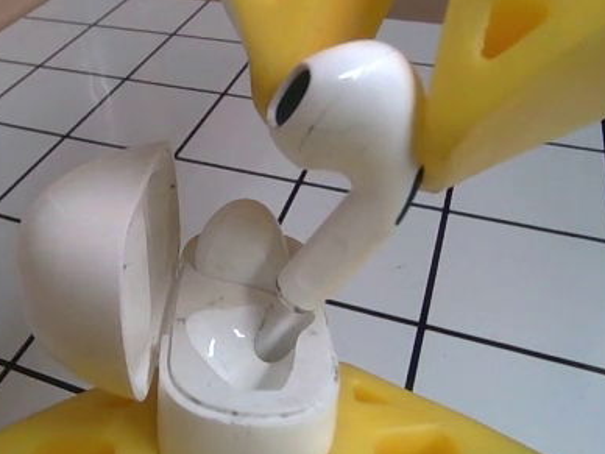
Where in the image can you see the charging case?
(242, 401)

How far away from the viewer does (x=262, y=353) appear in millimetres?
72

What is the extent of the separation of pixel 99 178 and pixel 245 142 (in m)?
0.41

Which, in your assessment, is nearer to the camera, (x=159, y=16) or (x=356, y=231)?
(x=356, y=231)

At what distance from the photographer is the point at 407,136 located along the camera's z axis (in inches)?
2.40

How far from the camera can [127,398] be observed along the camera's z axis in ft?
0.26

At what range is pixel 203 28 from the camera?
63.5 cm

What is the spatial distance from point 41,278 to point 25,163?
43.8 cm

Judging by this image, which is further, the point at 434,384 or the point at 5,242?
the point at 5,242

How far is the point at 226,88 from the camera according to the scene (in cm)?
54.1

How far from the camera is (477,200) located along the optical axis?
1.405 feet

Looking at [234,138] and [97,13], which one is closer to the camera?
[234,138]

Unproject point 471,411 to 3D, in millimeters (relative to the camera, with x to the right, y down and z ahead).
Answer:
(79, 87, 312)

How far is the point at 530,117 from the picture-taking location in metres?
0.07

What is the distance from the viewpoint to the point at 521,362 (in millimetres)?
334

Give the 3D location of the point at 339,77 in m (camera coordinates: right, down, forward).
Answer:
(0.003, -0.014, 0.058)

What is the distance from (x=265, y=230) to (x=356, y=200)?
0.88 inches

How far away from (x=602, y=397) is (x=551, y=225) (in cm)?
12.3
